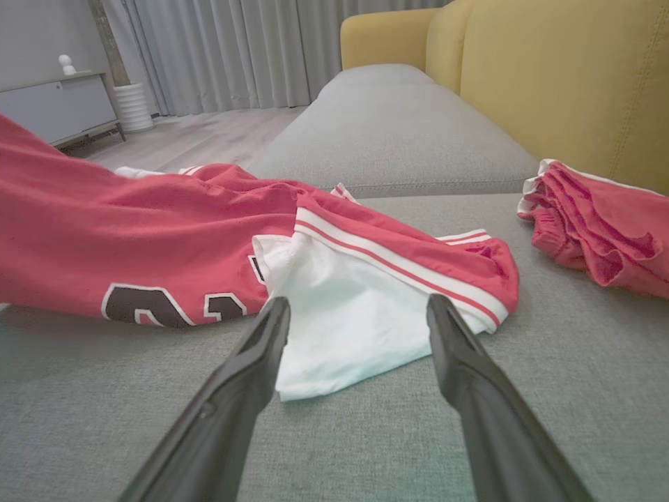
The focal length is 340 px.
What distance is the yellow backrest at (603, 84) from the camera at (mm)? 461 mm or so.
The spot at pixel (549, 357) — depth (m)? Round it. The depth is 0.17 m.
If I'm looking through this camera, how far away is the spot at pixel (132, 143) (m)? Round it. It's 2.69 m away.
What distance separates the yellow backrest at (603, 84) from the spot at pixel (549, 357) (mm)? They're about 482 mm apart.
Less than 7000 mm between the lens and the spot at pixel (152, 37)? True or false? true
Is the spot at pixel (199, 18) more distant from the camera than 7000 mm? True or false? false
